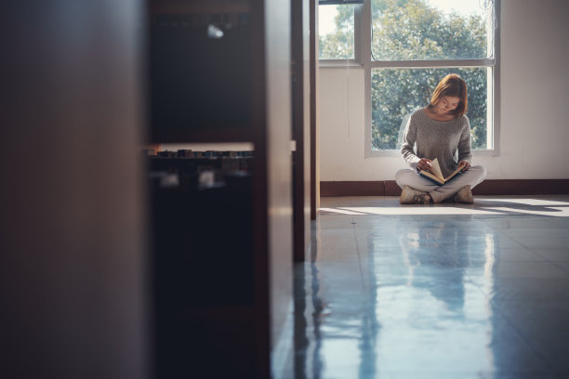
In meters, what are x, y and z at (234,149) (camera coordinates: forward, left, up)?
(4.01, 0.36, 0.29)

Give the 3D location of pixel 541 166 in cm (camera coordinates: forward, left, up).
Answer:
(486, -227, 20)

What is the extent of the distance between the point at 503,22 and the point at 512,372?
176 inches

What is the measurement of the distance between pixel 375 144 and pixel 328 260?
3.04m

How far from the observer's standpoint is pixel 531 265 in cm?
196

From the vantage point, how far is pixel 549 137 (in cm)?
484

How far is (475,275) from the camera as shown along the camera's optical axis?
1811mm

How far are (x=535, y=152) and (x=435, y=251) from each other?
3125 millimetres

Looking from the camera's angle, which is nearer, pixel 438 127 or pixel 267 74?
pixel 267 74

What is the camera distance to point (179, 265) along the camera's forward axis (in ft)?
3.87

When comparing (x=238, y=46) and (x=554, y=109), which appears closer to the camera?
(x=238, y=46)

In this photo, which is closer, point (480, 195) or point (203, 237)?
point (203, 237)

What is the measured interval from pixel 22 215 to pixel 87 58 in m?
0.16

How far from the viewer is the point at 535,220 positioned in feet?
10.3

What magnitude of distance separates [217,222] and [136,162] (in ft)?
1.96

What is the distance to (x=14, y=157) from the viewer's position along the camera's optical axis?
1.41 feet

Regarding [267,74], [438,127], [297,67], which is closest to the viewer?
[267,74]

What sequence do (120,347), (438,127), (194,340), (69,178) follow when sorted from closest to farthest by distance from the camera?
(69,178) → (120,347) → (194,340) → (438,127)

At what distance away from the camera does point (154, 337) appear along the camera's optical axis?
1.13m

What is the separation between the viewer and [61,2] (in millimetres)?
472

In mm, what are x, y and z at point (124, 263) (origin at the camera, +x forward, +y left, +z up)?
(578, 168, -78)

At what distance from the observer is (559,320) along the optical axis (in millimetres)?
1324

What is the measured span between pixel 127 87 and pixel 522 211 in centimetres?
347
